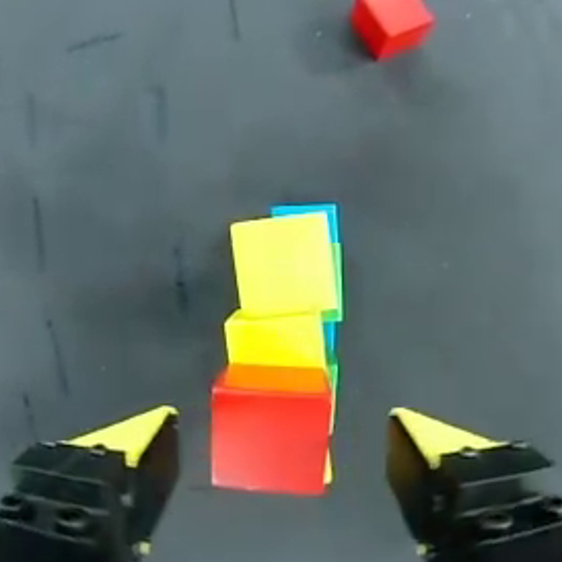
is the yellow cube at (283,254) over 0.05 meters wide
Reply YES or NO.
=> NO
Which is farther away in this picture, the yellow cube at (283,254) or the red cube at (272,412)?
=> yellow cube
